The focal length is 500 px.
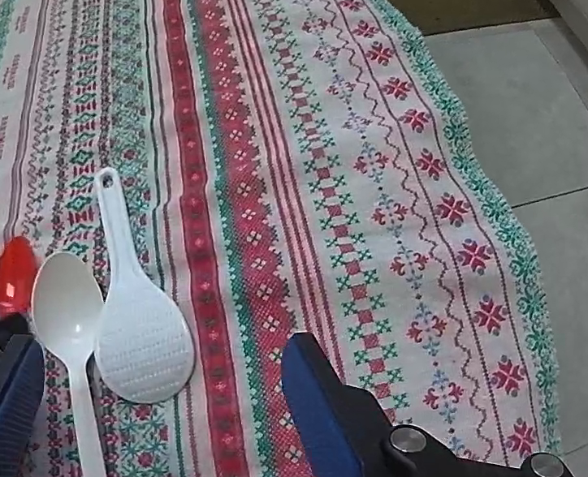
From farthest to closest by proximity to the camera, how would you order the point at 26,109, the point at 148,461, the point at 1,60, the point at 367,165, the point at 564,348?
the point at 564,348 → the point at 1,60 → the point at 26,109 → the point at 367,165 → the point at 148,461

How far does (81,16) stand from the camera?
352 millimetres

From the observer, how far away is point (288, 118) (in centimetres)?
28.0

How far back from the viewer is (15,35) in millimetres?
357

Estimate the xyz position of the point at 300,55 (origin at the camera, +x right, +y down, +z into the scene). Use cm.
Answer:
(0.8, -11.4, 30.1)

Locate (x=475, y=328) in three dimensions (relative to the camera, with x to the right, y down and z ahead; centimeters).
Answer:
(8.3, 4.0, 21.3)

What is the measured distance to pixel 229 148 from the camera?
275 millimetres

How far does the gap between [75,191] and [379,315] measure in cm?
18.6

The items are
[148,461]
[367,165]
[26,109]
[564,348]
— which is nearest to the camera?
[148,461]

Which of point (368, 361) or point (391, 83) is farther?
point (391, 83)

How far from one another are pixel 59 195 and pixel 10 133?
7.9 cm

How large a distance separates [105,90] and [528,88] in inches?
24.59

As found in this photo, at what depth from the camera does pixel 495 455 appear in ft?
0.618

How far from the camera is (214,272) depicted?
0.237 m

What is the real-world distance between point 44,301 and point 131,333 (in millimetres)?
48

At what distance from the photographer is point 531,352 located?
0.210 metres

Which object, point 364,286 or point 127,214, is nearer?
point 364,286

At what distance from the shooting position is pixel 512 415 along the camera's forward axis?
7.67 inches

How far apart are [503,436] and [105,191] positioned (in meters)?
0.239

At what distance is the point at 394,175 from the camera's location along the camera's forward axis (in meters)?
0.250

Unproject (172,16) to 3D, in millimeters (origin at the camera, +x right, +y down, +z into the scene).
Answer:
(-82, -162, 331)

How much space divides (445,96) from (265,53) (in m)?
0.117

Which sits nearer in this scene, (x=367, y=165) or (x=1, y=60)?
(x=367, y=165)
